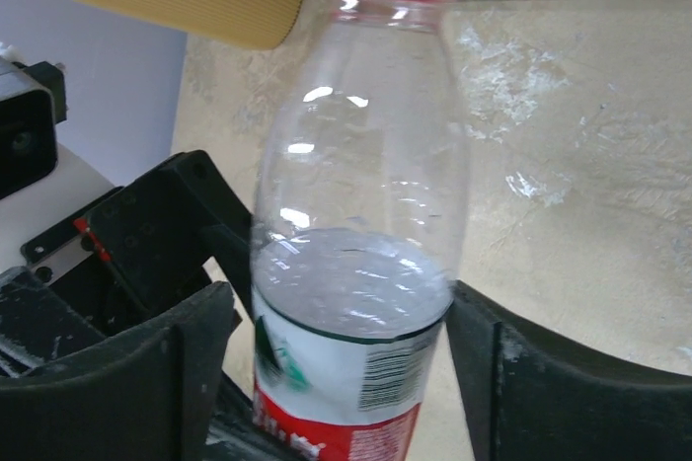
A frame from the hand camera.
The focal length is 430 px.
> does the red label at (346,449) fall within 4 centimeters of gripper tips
No
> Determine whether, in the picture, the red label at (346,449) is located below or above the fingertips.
In the picture, the red label at (346,449) is below the fingertips.
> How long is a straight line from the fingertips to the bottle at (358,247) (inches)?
Estimated at 1.1 inches.
